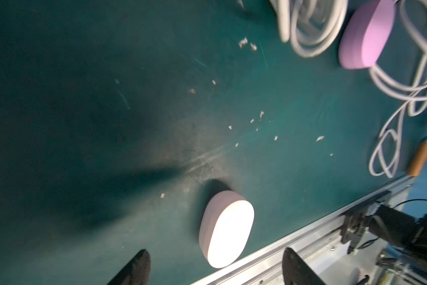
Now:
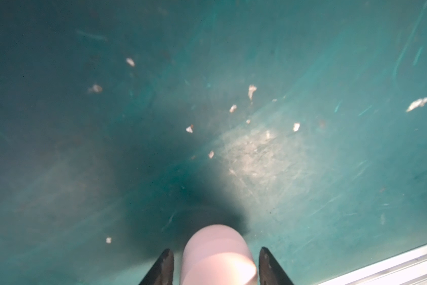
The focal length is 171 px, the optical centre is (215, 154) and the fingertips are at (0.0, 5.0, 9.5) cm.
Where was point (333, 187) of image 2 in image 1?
[285, 176]
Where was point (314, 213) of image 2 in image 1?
[275, 191]
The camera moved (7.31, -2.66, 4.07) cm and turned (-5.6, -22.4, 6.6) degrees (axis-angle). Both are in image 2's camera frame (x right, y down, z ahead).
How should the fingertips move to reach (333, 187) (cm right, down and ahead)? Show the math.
Match in image 1: (285, 176)
Lens distortion: small
Corrected for the turn = (285, 176) rotated by (5.6, 22.4, -6.6) degrees = (385, 148)
Disparity in x = 385 - 333 = 52 px
Pixels from centre = 385 - 215 = 170 px
Depth = (focal length · move right - pixels from centre · move ahead) / disparity = (171 · 7.31 - 170 · 4.07) / 52 = (1250.01 - 691.9) / 52 = 558.11 / 52 = 10.7 cm
Right of the camera ≈ 7.4 cm
Down from the camera ≈ 1.9 cm
Offset = (right, down, depth) - fingertips = (7.4, 1.9, 10.7) - (0.0, 5.0, 9.5) = (7.4, -3.1, 1.2) cm
Is that point where the fingertips would close? no
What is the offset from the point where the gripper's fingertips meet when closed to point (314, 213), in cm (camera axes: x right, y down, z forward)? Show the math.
Match in image 1: (275, 191)
Lens distortion: small
Corrected for the turn = (275, 191) rotated by (5.6, 22.4, -6.6) degrees = (370, 168)
Disparity in x = 370 - 314 = 56 px
Pixels from centre = 370 - 215 = 155 px
Depth = (focal length · move right - pixels from centre · move ahead) / disparity = (171 · 7.31 - 155 · 4.07) / 56 = (1250.01 - 630.85) / 56 = 619.16 / 56 = 11.1 cm
Right of the camera ≈ 6.4 cm
Down from the camera ≈ 3.6 cm
Offset = (right, down, depth) - fingertips = (6.4, 3.6, 11.1) - (0.0, 5.0, 9.5) = (6.4, -1.4, 1.6) cm
Is that point where the fingertips would close? no
